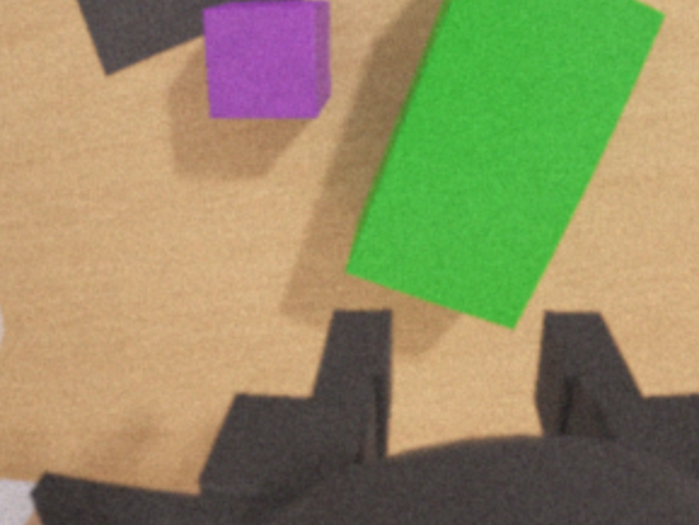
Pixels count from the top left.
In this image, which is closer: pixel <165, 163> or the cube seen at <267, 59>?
The cube seen at <267, 59> is closer to the camera.

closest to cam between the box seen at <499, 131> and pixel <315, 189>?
That would be the box seen at <499, 131>.

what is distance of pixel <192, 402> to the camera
Roughly 366 millimeters from the viewpoint.

